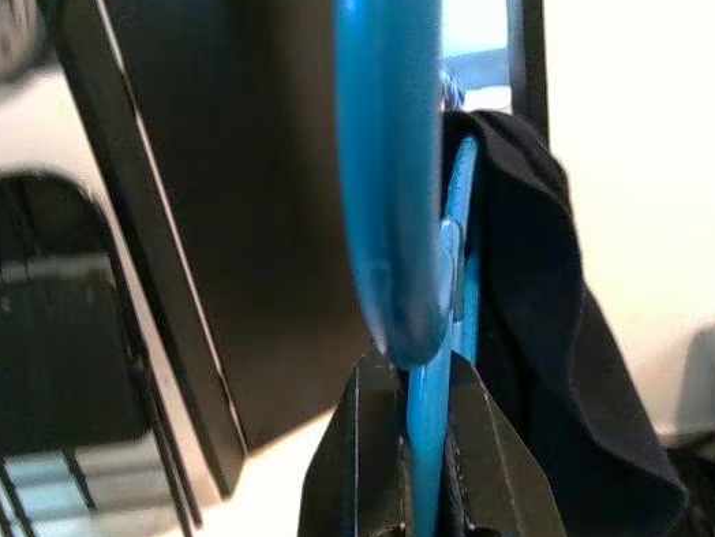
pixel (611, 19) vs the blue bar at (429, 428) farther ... Pixel (611, 19)
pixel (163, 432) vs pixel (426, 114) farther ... Pixel (163, 432)
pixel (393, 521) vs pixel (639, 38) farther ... Pixel (639, 38)
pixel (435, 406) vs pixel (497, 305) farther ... Pixel (497, 305)
